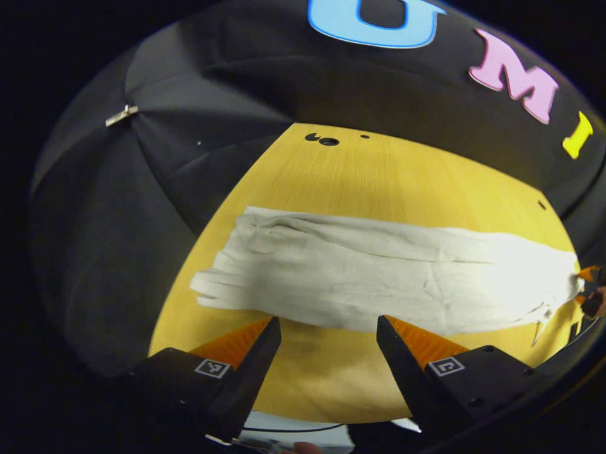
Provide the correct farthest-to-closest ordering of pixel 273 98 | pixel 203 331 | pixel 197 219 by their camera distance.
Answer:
pixel 197 219
pixel 273 98
pixel 203 331

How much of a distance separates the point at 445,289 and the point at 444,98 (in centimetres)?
53.7

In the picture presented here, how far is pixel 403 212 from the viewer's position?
0.319 metres

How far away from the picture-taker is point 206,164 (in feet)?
2.044

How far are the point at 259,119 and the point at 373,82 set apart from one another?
390 mm

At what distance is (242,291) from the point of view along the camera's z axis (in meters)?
0.226

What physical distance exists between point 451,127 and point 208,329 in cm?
77.2

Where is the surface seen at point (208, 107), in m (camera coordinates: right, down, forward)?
(-0.311, -0.422, 0.478)

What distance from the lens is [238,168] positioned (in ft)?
2.301

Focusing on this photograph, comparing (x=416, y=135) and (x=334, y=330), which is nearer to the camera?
(x=334, y=330)

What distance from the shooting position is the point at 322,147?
0.490 meters

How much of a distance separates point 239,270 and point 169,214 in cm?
54.1

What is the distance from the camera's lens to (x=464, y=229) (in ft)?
0.951

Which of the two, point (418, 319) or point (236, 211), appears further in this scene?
point (236, 211)

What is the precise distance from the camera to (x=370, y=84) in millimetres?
386

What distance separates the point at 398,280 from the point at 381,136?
0.559m

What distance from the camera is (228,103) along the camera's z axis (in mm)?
495

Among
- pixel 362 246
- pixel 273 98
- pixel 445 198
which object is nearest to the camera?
pixel 362 246

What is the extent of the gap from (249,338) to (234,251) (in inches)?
6.78

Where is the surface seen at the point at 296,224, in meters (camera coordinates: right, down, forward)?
(-0.010, -0.005, 0.290)

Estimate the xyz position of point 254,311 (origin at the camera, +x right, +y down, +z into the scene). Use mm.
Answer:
(-58, 109, 210)

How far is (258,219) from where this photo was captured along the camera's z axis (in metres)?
0.299

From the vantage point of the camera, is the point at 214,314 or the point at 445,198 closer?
the point at 214,314
